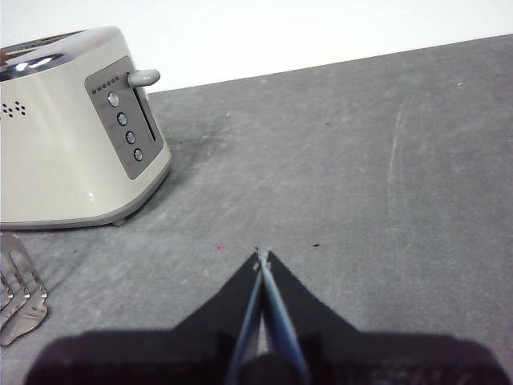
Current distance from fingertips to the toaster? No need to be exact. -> I'd put it at 28 cm.
